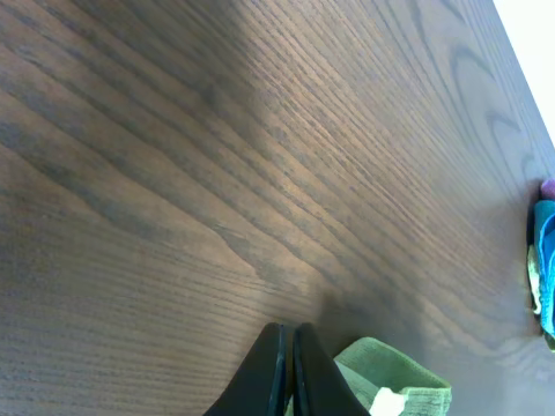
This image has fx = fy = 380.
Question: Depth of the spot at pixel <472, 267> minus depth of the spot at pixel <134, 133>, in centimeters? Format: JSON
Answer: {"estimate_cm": 24.6}

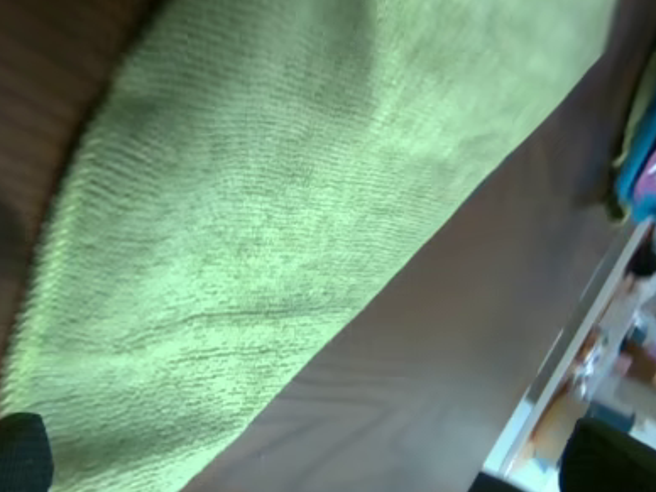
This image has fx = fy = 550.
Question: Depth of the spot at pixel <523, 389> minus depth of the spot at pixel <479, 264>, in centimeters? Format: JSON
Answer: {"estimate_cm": 48.3}

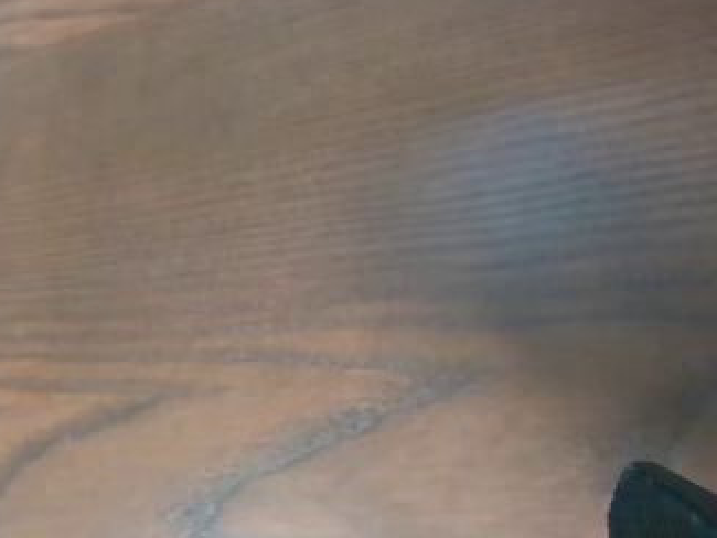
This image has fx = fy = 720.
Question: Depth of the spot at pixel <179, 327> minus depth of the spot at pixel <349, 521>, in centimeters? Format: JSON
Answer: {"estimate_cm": 3.7}

